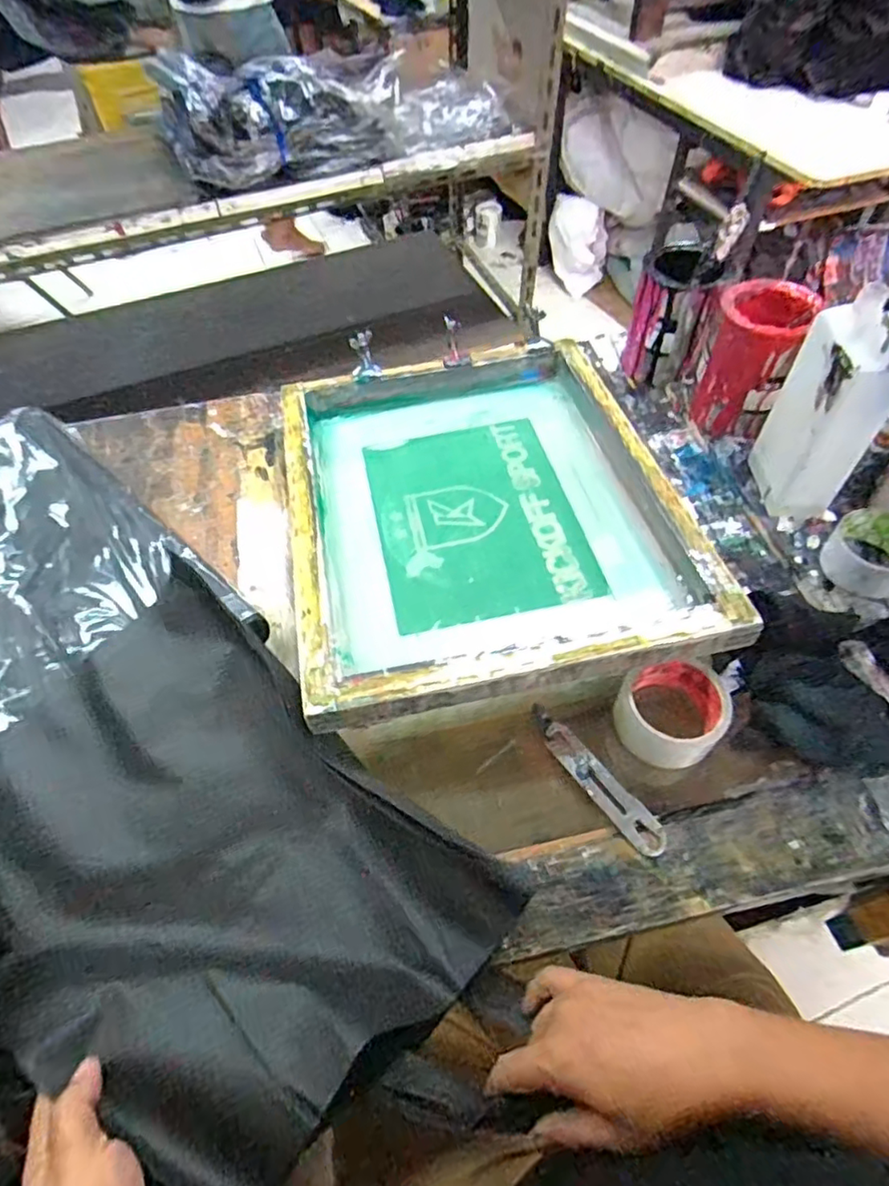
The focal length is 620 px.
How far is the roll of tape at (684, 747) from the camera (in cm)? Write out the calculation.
Edge pixels: (612, 715), (732, 715)
Actual size ≈ 11.0 cm
Size in pixels = 732 − 612 = 120 px
Distance from the camera = focal length × actual size / size in pixels = 620 × 11.0 / 120 = 56.8 cm
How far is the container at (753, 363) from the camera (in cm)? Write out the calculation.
Edge pixels: (781, 280), (702, 434)
Actual size ≈ 20.7 cm
Size in pixels = √((781 − 702)² + (434 − 280)²) = 173 px
Distance from the camera = focal length × actual size / size in pixels = 620 × 20.7 / 173 = 74.2 cm
